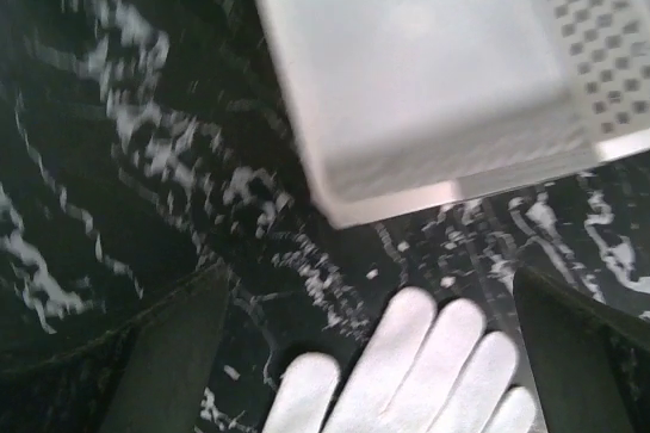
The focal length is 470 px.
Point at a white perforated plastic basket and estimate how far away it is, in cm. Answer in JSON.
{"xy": [457, 65], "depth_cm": 33.0}
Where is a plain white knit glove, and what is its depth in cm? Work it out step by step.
Position in the image: (425, 426)
Edge pixels: (277, 394), (528, 394)
Apparent size = 528 - 277 = 251 px
Real size ≈ 15.2 cm
Distance from the camera = focal length · real size / apparent size = 470 · 15.2 / 251 = 28.5 cm
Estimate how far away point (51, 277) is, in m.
0.278
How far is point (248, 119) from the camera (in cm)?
31.0
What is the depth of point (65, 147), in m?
0.295
